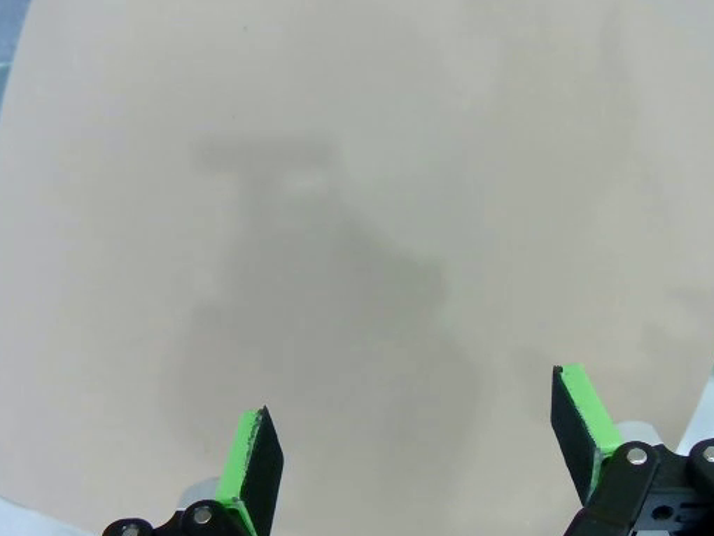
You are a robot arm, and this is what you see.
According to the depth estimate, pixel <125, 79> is 287 mm from the camera.
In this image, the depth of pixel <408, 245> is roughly 327 mm.
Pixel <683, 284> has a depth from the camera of 353 mm.
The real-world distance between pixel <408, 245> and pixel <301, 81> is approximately 124 mm.
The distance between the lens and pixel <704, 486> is 76 mm.
